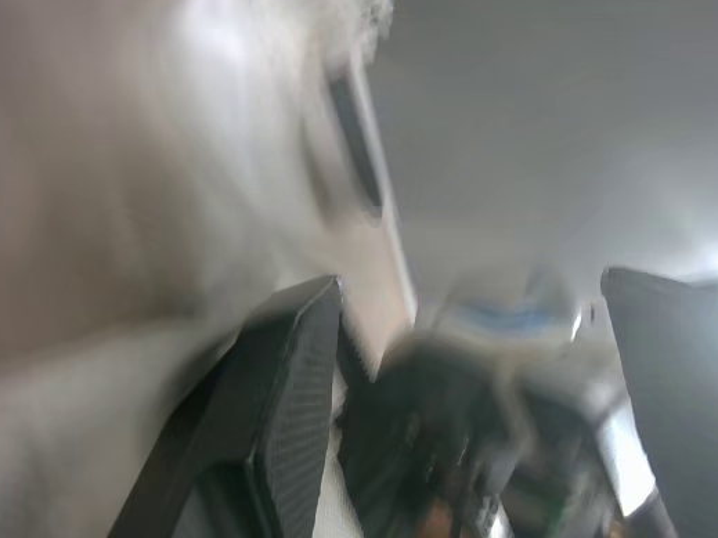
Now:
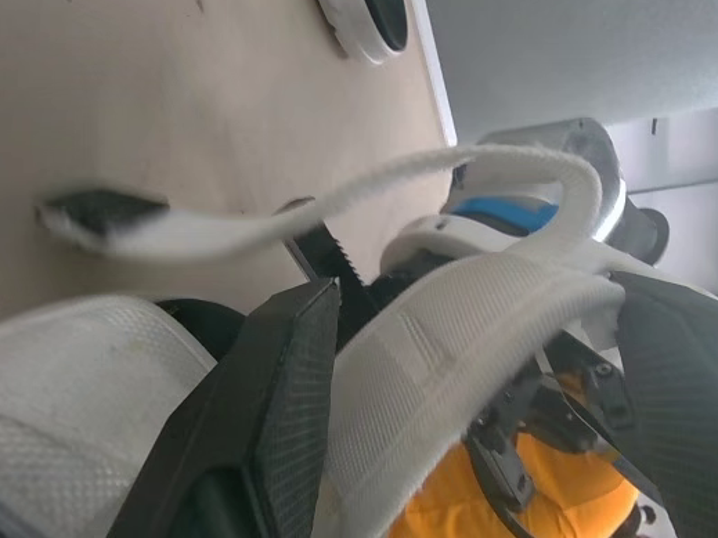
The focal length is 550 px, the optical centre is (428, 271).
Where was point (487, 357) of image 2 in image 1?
moved
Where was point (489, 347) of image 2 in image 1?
moved
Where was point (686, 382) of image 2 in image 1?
on the gripper
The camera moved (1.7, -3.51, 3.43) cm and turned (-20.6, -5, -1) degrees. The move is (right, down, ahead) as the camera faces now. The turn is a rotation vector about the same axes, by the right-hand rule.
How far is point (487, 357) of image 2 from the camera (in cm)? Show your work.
Same point in image 1: it moved, so can't triangulate
Estimated depth ~ 8.8 cm
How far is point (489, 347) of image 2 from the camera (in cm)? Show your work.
Same point in image 1: it moved, so can't triangulate
Estimated depth ~ 8.8 cm
